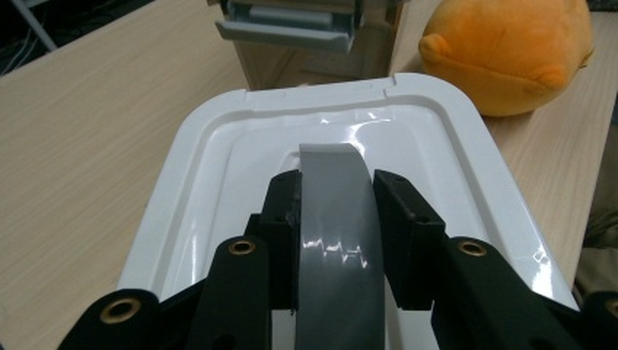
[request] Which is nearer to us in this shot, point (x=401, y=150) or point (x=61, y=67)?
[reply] It's point (x=401, y=150).
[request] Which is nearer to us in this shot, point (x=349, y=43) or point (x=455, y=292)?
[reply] It's point (x=455, y=292).
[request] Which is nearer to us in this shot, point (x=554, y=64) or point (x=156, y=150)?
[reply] It's point (x=554, y=64).
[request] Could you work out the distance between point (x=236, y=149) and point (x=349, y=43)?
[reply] Straight line: 99 mm.
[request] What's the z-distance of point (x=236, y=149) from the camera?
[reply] The depth is 205 mm.
